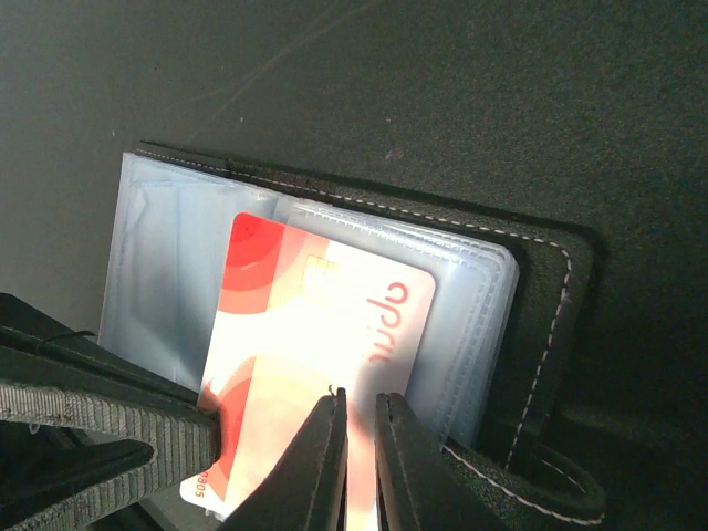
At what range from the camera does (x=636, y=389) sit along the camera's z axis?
75mm

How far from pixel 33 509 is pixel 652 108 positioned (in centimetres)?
15.8

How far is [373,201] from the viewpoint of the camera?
104 millimetres

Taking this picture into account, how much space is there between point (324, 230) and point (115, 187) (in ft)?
0.38

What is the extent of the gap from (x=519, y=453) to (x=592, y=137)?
0.06m

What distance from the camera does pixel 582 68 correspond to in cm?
7.8

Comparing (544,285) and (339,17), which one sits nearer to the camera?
(544,285)

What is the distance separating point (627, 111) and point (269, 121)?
0.09 meters

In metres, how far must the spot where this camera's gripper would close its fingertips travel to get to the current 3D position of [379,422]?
0.01

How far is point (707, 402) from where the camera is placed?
0.07m

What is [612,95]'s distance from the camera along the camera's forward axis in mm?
76

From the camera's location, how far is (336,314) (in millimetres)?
100

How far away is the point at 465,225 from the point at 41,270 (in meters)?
0.23

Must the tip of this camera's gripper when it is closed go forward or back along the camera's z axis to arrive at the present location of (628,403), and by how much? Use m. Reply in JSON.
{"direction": "back", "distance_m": 0.019}

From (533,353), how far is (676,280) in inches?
1.07

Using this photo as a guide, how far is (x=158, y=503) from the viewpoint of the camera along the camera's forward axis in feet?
0.55

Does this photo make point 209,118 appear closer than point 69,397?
No

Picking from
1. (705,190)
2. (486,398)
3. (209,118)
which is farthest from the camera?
(209,118)

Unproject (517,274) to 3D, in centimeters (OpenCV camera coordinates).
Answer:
(3.3, 0.2, 8.5)

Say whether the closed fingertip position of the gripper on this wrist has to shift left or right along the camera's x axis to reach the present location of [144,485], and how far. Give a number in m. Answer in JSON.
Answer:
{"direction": "left", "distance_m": 0.056}

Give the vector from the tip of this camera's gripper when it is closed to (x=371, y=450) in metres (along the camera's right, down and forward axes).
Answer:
(0.002, 0.009, 0.004)

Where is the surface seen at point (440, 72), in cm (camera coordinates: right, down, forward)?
(2.0, -4.2, 9.4)

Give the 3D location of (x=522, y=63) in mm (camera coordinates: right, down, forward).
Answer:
(34, -40, 84)

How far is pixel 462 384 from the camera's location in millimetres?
86

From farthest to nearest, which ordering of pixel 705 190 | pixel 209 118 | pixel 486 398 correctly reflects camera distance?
pixel 209 118
pixel 486 398
pixel 705 190

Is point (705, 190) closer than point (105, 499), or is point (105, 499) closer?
point (705, 190)

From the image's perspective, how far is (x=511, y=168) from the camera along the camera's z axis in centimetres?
8.6
